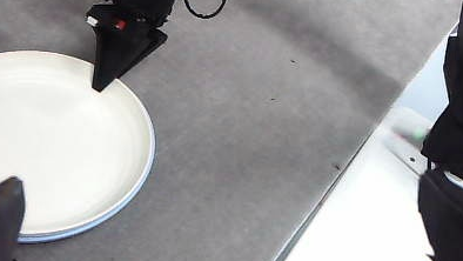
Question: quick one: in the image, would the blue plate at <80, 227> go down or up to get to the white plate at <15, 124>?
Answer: Up.

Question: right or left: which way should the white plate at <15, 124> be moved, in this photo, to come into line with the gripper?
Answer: Right.

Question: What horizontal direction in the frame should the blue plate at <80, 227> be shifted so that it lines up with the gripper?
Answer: Right.

